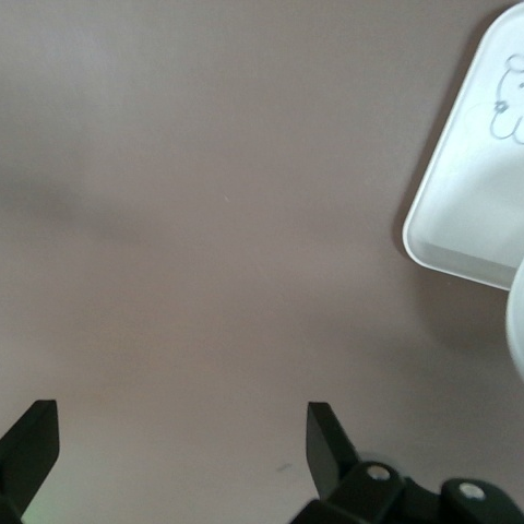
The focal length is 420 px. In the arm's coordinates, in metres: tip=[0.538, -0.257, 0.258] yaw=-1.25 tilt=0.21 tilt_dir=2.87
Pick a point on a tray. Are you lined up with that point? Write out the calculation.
Tray: pixel (483, 204)
Going straight down, the gripper lands at: (229, 259)
Error right in the image ≈ 0.226 m
Error up in the image ≈ 0.053 m
Image right, in the arm's axes = (cos(yaw), sin(yaw)) = (cos(-1.25), sin(-1.25)) = (0.315, -0.949)
Image up, in the arm's axes = (-sin(yaw), cos(yaw)) = (0.949, 0.315)
Move = error right × image right + error up × image up = 0.226 × (0.315, -0.949) + 0.053 × (0.949, 0.315) = (0.121, -0.198) m
Goal = tip + move = (0.538, -0.257) + (0.121, -0.198) = (0.659, -0.455) m
Distance to move = √(0.121² + (-0.198)²) = 0.232 m
Lined up (within 0.02 m)? 0.232 ≥ 0.02, so no
